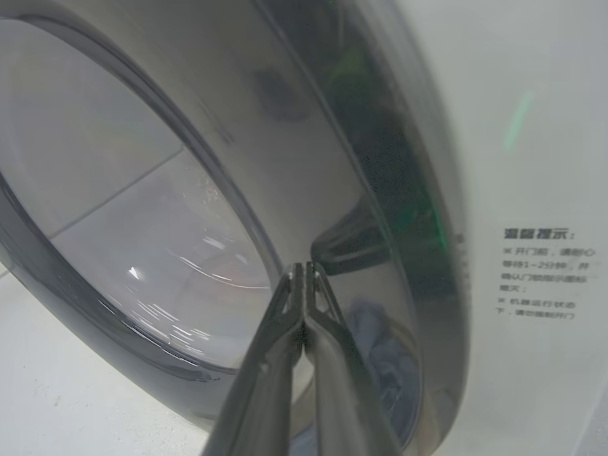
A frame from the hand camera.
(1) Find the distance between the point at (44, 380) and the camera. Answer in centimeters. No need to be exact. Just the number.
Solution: 91
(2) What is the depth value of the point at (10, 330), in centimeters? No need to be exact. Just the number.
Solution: 123
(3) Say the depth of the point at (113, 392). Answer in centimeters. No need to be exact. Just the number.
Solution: 79
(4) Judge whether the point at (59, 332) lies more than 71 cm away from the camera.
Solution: yep
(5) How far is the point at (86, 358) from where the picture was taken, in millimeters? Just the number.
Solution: 940
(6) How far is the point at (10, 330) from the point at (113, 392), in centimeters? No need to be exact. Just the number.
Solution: 84
